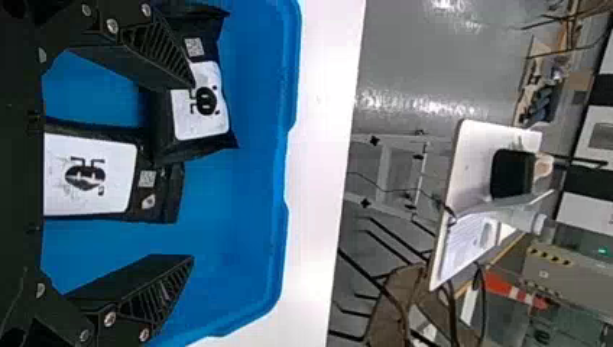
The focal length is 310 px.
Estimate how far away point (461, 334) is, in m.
1.79
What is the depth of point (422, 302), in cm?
188.5
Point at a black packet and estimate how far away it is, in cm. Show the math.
Location: (104, 181)
Edges: (112, 218), (115, 127)
Size in the image = √((115 − 112)² + (218 − 127)²) = 91 px
Real size ≈ 7.3 cm
Depth = focal length × real size ÷ size in the image = 310 × 7.3 ÷ 91 = 24.9 cm
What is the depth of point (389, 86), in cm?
189.9
